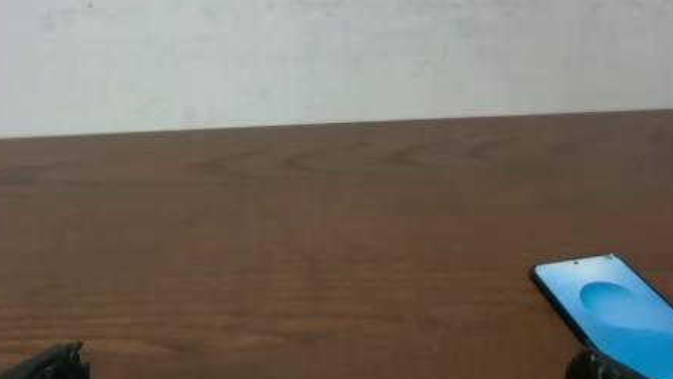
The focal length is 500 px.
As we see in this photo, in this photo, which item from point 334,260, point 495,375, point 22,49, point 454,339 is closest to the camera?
point 495,375

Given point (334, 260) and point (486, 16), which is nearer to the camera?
point (334, 260)

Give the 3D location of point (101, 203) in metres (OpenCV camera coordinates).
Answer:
(-0.216, 0.013, 0.455)

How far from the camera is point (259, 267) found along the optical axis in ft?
1.246

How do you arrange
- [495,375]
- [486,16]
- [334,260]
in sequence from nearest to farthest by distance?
[495,375]
[334,260]
[486,16]

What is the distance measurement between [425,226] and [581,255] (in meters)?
0.126

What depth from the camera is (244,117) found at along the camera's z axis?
0.606 m

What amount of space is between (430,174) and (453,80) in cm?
17.1

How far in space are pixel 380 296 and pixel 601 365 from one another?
27.2 centimetres

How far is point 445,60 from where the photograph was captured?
2.004ft

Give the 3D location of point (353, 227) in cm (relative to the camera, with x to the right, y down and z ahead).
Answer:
(1.4, 3.3, 42.8)

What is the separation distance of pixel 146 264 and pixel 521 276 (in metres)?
0.286

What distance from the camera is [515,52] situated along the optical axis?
62.1 cm

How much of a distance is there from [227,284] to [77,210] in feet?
0.597

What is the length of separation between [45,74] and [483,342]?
0.527 m

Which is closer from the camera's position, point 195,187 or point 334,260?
point 334,260

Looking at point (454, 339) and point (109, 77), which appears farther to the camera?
point (109, 77)

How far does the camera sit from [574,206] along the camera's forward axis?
1.526 ft

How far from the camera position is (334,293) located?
0.356 metres

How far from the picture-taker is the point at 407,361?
0.304 metres

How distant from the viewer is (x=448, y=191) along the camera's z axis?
48.6cm

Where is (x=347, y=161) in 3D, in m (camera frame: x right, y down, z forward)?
(0.011, -0.029, 0.535)

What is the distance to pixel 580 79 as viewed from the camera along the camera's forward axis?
654 millimetres
